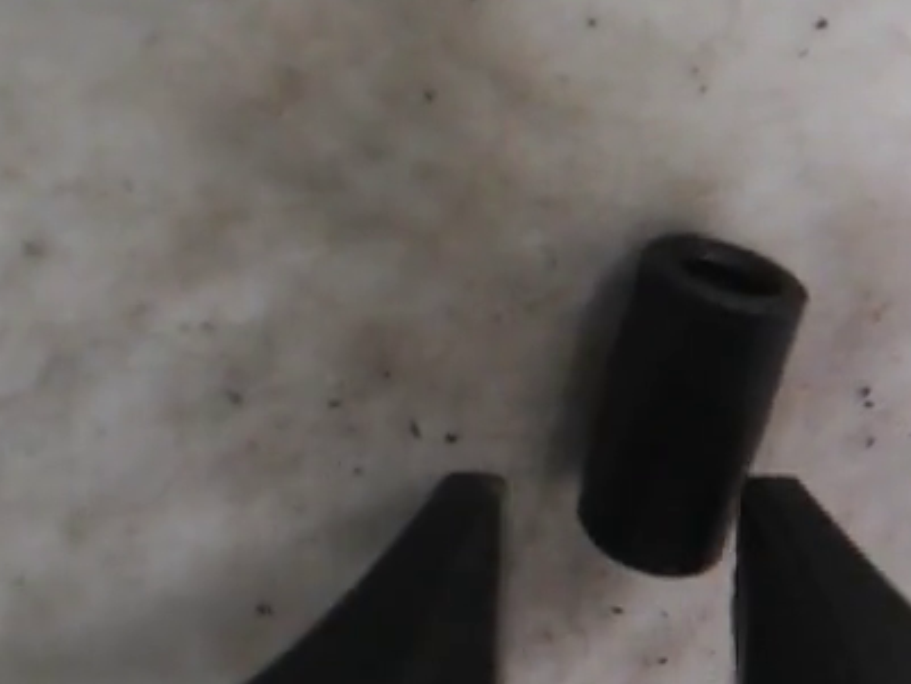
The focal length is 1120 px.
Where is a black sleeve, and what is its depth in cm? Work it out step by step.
Pixel: (694, 401)
Edges: (627, 566), (732, 244)
Apparent span = sqrt((732 - 627)^2 + (566 - 244)^2) = 339 px
Physical span ≈ 3.7 cm
Depth = focal length * physical span / apparent span = 1120 * 3.7 / 339 = 12.2 cm
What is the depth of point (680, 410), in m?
0.114
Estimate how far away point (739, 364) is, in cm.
11.5
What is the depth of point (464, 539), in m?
0.099
